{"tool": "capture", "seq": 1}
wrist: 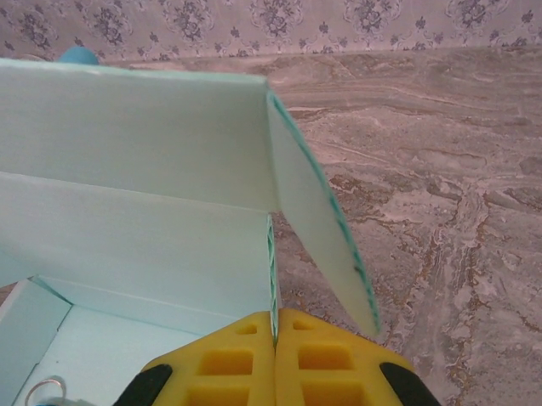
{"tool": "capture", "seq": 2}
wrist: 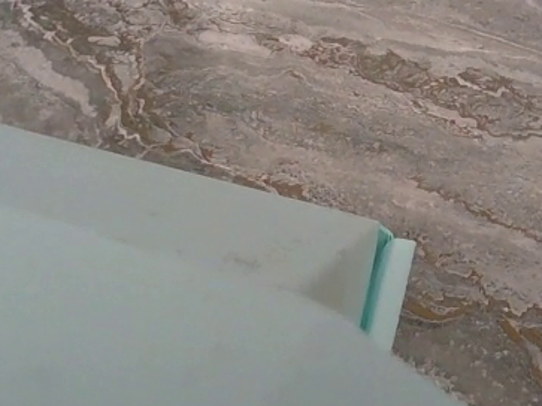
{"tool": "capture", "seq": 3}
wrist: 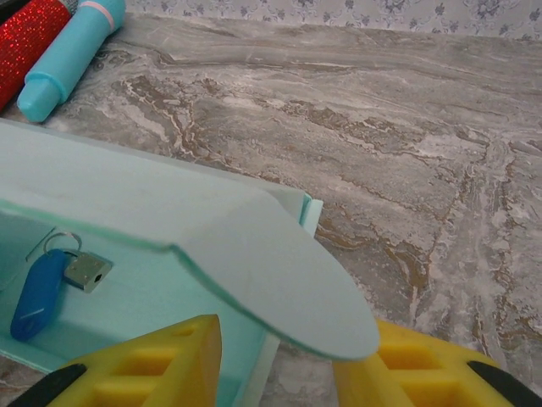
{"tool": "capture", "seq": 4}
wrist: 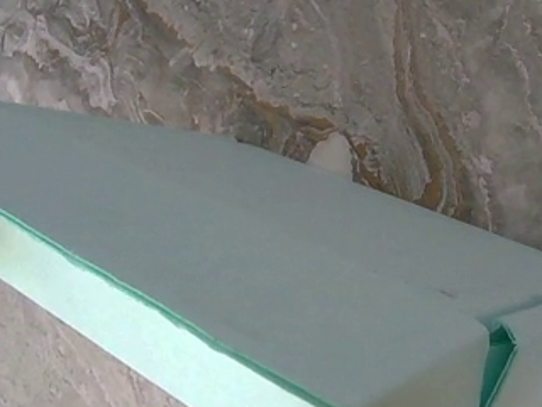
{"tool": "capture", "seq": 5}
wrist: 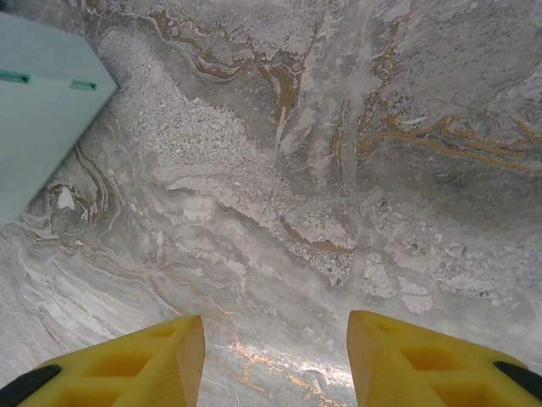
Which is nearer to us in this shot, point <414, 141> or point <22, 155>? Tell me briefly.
Point <414, 141>, by the look of it.
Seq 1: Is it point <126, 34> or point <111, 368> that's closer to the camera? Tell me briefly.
The nearer one is point <111, 368>.
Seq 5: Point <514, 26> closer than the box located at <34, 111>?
yes
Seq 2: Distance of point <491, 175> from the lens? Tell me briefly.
Point <491, 175> sits about 22.1 centimetres away.
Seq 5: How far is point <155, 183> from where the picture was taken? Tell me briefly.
I'd say 21.4 centimetres.
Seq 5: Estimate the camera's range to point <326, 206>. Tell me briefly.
The depth is 16.1 centimetres.
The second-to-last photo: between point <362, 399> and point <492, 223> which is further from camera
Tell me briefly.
Point <492, 223> is deeper.
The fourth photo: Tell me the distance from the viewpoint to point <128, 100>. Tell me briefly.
It's about 30.9 centimetres away.
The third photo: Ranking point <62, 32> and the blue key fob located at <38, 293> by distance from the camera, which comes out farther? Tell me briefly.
Looks like point <62, 32>.
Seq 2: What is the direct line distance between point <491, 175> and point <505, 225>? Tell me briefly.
~2.6 centimetres
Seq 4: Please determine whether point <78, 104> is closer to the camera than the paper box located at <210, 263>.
no
